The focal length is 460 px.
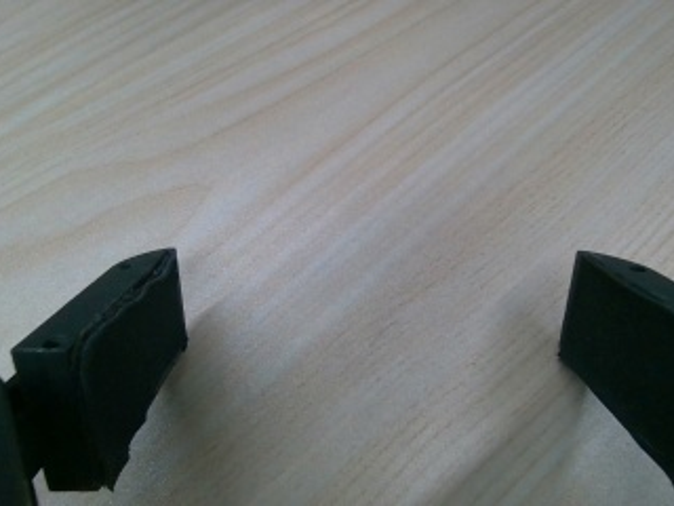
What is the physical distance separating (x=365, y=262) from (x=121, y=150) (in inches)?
2.98

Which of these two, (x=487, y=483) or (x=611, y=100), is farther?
(x=611, y=100)

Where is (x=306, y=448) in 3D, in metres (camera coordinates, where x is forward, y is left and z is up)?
(0.093, 0.006, -0.040)

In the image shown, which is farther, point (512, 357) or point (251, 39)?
point (251, 39)

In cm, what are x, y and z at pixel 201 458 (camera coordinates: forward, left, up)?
(9.2, 2.7, -4.2)

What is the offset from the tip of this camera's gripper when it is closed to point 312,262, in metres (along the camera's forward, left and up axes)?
(-0.002, 0.014, 0.005)

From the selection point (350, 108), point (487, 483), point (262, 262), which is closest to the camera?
point (487, 483)

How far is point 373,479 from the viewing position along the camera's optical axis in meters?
0.090

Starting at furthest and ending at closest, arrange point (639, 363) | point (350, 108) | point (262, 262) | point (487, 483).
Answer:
1. point (350, 108)
2. point (262, 262)
3. point (487, 483)
4. point (639, 363)

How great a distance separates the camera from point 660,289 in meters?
0.068

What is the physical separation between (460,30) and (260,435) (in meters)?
0.136

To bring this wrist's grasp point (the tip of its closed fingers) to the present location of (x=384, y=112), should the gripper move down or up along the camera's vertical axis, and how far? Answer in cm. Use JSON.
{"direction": "up", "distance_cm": 4.8}

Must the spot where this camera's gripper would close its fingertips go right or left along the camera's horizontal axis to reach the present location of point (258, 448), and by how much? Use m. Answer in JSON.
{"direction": "left", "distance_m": 0.025}

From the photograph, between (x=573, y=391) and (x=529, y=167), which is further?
(x=529, y=167)

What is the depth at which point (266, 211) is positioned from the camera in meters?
0.118

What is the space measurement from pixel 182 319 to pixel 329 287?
1.33 inches

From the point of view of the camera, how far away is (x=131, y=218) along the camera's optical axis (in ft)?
0.383

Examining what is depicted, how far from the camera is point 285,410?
96 millimetres

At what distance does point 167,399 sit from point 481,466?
6.6 cm

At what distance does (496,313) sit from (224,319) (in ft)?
0.206

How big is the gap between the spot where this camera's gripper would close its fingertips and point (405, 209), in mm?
21

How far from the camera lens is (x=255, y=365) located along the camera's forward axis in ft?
0.329

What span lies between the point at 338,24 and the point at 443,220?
0.080m

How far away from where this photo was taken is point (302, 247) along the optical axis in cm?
11.3

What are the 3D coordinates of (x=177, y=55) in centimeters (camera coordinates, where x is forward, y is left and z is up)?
(14.4, 5.1, 6.3)

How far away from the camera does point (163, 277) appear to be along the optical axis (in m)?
0.079

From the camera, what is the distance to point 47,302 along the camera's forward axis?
106mm
